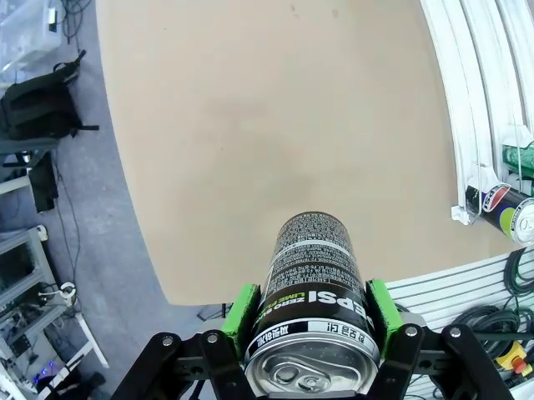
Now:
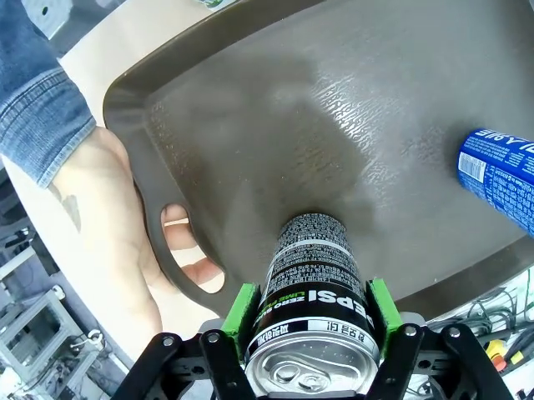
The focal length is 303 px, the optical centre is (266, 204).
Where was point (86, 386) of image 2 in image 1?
[40, 343]
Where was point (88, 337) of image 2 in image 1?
[61, 288]
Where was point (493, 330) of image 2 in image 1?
[519, 329]
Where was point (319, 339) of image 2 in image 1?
moved
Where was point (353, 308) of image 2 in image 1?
on the gripper
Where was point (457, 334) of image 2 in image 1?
on the gripper
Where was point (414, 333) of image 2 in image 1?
on the gripper
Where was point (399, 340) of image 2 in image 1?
on the gripper
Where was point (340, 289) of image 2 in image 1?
on the gripper
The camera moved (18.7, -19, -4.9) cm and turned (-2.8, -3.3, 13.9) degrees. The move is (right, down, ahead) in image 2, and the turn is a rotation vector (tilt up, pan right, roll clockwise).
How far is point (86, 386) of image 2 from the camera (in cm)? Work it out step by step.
Match in image 1: (40, 343)
Lens distortion: too large to triangulate
Estimated depth ≈ 218.6 cm
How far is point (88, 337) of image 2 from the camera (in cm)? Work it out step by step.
Match in image 1: (61, 288)
Lens distortion: too large to triangulate
Estimated depth ≈ 181.9 cm
